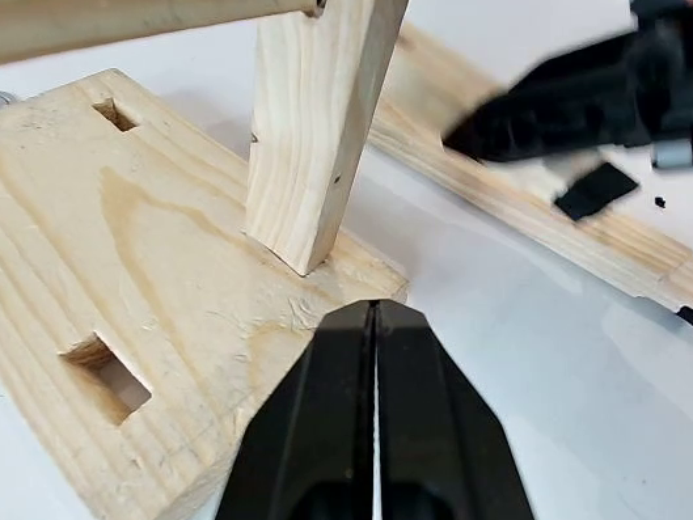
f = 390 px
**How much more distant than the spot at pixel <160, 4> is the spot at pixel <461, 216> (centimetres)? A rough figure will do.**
16

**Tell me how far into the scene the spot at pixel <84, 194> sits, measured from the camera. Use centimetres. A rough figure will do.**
20

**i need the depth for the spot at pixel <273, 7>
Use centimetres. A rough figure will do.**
10

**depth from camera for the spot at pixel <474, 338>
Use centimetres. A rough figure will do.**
19

